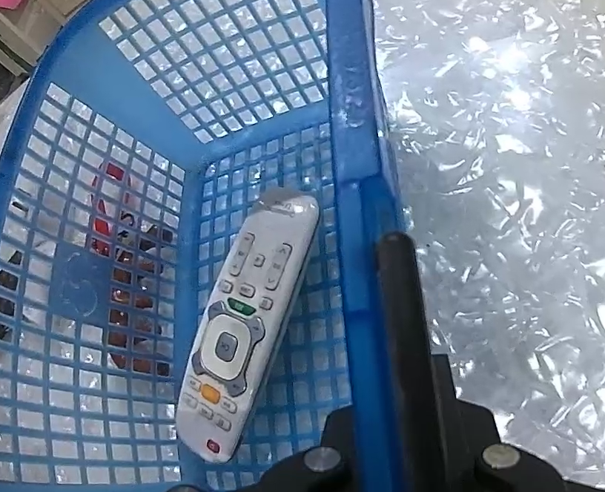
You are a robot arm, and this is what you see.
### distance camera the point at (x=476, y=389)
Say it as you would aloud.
Eighteen centimetres

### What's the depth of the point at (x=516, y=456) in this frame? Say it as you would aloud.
Seven centimetres

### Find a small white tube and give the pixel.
Not in view

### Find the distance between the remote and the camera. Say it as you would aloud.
Twenty-one centimetres

